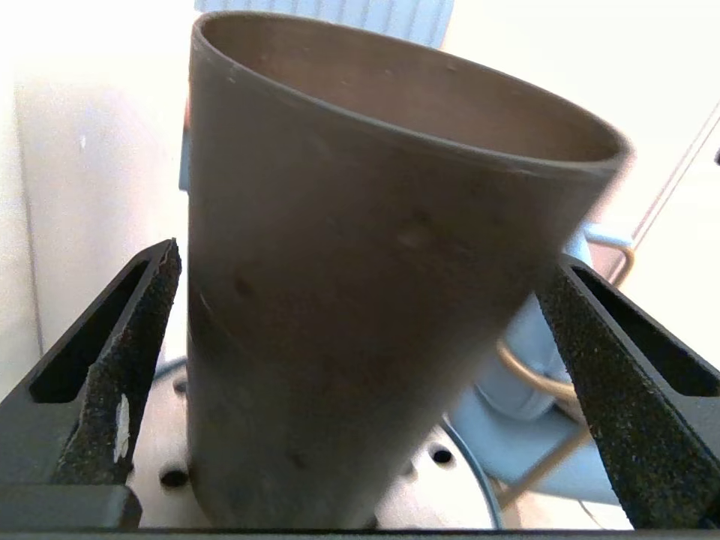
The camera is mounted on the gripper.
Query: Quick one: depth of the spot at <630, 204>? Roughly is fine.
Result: Roughly 122 cm.
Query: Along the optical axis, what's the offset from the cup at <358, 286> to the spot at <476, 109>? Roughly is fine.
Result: Roughly 4 cm.
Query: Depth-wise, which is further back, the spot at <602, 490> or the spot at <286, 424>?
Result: The spot at <602, 490>.
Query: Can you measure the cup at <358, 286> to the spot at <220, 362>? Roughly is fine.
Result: Roughly 4 cm.
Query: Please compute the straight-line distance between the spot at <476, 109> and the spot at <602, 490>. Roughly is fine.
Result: Roughly 80 cm.
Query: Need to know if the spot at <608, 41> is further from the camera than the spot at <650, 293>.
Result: Nope.
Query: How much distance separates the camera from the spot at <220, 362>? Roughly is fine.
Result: Roughly 11 cm.
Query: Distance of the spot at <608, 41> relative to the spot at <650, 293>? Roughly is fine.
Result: Roughly 63 cm.
